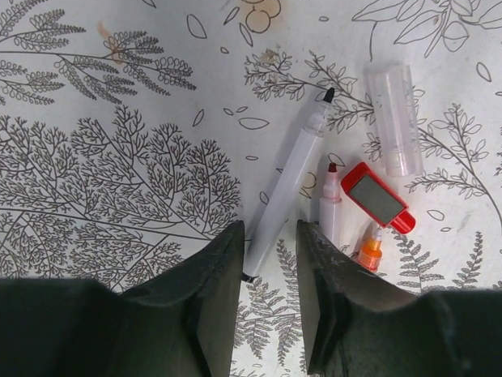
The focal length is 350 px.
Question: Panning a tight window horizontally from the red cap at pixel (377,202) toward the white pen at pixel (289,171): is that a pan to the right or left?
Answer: left

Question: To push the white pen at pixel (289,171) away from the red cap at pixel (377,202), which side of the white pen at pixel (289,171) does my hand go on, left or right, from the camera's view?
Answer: right

